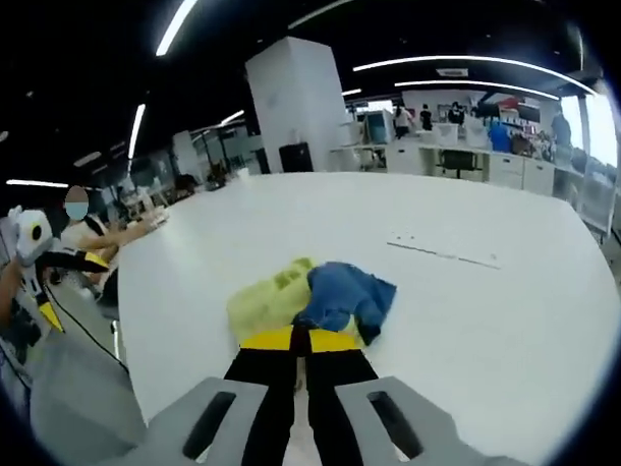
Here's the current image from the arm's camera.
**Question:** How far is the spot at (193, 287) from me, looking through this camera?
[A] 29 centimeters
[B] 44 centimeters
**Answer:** B

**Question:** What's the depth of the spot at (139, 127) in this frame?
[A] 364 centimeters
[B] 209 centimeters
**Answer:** A

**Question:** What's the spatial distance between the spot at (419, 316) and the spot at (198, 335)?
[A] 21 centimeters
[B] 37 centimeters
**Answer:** B

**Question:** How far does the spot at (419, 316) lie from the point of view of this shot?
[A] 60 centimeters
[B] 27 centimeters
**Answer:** B

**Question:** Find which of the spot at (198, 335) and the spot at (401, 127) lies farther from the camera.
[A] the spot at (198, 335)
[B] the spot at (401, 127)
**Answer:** B

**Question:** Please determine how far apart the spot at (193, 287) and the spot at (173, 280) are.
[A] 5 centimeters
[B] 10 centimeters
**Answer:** B

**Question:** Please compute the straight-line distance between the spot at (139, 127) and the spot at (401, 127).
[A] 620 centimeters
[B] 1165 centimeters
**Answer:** A

